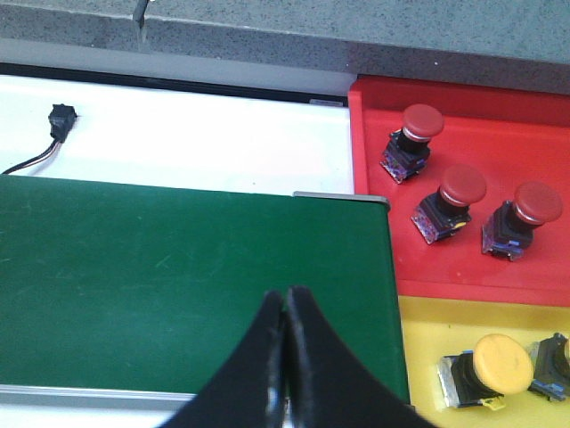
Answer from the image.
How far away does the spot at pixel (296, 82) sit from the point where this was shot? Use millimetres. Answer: 489
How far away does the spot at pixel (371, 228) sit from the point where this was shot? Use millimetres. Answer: 339
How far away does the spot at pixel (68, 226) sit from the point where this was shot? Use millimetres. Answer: 317
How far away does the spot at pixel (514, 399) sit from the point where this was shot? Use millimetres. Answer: 344
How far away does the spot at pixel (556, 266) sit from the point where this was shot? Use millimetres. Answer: 409
